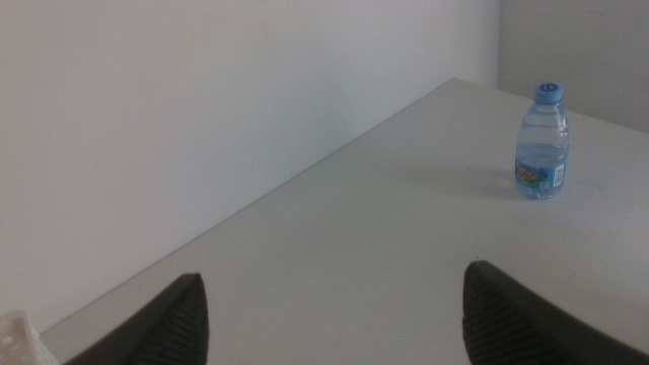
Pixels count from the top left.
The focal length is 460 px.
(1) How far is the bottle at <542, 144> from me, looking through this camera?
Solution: 59.2 cm
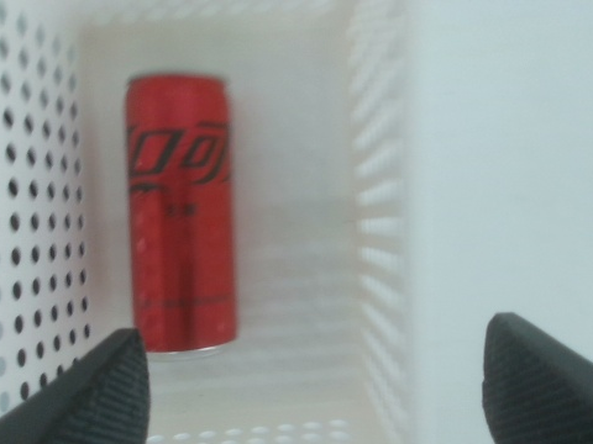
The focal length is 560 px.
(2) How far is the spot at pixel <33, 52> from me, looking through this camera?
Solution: 27.6 cm
